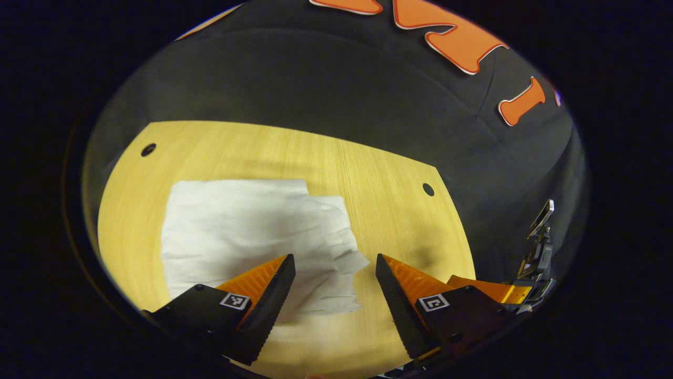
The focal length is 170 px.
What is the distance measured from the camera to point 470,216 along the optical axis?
1.673ft
